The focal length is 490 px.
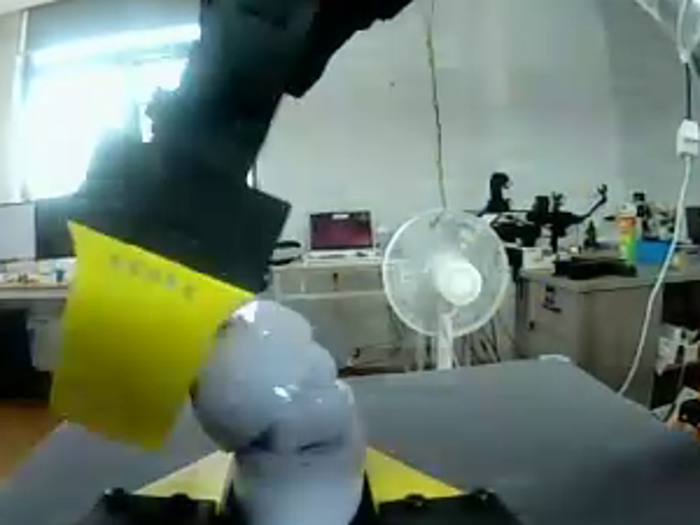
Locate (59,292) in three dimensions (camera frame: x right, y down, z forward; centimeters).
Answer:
(-129.9, 13.7, 193.1)

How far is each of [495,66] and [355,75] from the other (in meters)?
0.89

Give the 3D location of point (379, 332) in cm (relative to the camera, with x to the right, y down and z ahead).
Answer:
(16.6, 39.1, 273.8)

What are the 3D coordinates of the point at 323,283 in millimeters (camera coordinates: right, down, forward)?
(-136, 106, 2493)

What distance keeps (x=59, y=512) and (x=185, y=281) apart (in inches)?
15.21

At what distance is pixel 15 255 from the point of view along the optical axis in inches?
91.62

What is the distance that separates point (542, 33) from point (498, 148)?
872mm

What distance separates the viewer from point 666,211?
2443 millimetres

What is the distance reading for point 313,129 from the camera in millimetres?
2803

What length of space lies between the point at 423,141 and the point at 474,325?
1849 mm

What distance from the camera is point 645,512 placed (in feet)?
0.97

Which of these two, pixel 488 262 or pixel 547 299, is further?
pixel 547 299

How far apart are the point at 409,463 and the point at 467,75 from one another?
9.246 feet

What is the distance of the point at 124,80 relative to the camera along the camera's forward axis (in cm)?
277.2

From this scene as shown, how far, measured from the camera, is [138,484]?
37.8cm

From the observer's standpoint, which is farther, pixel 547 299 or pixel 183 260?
pixel 547 299

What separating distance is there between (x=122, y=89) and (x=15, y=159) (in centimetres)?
85.8

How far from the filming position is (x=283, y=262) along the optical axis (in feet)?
7.37

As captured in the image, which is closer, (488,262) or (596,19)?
(488,262)

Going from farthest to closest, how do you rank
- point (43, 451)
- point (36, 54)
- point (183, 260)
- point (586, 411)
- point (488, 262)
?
point (36, 54)
point (488, 262)
point (586, 411)
point (43, 451)
point (183, 260)

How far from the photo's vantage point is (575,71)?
2.83m

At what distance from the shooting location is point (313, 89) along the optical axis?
9.127 ft

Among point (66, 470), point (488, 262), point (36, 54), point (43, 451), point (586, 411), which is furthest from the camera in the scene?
point (36, 54)
